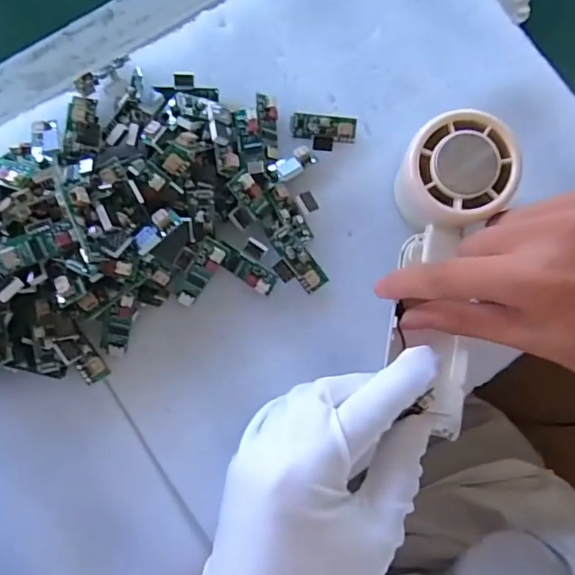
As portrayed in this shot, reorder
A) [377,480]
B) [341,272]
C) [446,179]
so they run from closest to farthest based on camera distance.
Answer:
[377,480] → [446,179] → [341,272]

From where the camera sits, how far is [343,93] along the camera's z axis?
0.307 metres

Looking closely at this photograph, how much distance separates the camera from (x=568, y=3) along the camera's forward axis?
1.568ft

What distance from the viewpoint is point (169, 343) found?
27.5 cm

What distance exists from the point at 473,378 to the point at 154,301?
0.184 metres

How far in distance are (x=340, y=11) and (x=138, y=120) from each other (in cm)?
14.7

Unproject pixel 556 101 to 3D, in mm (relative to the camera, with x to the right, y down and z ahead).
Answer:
(167, -115, 311)

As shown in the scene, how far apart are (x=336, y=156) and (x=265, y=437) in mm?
167

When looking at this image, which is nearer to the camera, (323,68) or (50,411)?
(50,411)

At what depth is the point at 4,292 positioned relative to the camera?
229 millimetres

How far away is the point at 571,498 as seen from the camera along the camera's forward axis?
43.5 centimetres

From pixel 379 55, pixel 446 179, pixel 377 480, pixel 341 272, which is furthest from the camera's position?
pixel 379 55

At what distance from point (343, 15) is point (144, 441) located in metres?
0.281

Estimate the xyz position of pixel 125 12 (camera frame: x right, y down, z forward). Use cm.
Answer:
(-10.9, -18.5, 33.8)

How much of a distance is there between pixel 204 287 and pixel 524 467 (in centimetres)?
34.0

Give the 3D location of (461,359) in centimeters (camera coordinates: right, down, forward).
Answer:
(9.3, 3.8, 26.8)

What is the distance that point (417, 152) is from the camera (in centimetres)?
24.6

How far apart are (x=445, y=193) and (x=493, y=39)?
14.3 centimetres

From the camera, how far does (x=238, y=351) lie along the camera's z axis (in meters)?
0.279

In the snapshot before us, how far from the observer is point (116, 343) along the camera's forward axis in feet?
0.879

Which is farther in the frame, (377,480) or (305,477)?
(377,480)

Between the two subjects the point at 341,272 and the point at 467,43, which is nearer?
the point at 341,272

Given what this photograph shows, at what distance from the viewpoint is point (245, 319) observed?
27.9cm
